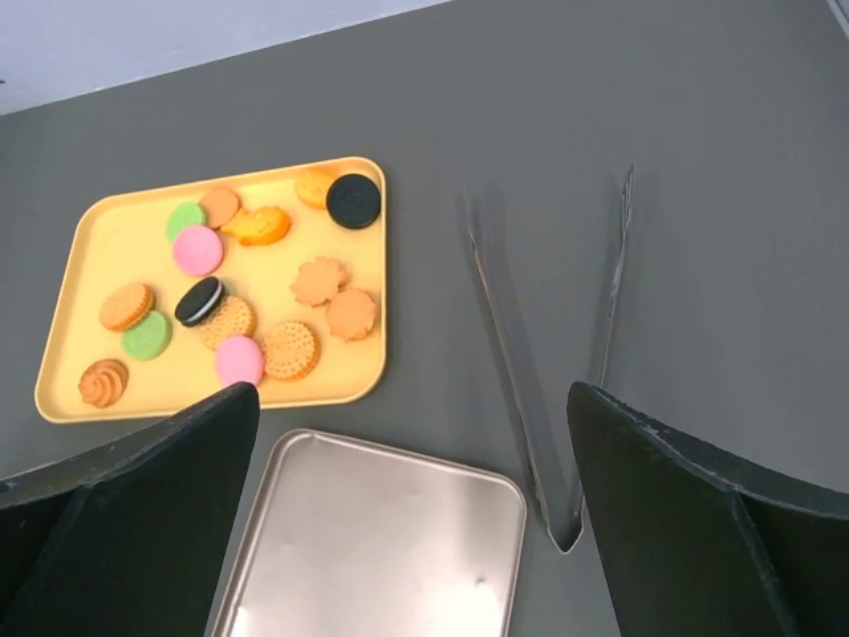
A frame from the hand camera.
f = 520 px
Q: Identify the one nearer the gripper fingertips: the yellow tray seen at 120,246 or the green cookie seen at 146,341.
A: The green cookie.
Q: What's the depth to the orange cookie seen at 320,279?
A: 41.9 cm.
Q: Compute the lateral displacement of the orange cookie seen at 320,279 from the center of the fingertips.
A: Left 7.9 cm.
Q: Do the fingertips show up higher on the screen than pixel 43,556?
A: Yes.
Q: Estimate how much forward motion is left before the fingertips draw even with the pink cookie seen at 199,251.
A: 25.6 cm.
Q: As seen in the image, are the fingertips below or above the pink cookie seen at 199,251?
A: Below.
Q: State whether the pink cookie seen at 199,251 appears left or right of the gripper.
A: Left.
